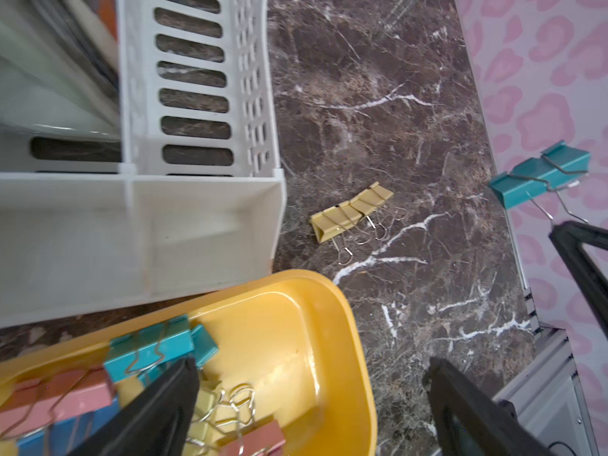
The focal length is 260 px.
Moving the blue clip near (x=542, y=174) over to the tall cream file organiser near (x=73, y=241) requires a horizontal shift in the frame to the left.
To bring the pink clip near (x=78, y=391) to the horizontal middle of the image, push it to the right.
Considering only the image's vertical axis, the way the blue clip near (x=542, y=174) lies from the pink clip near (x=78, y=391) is up.
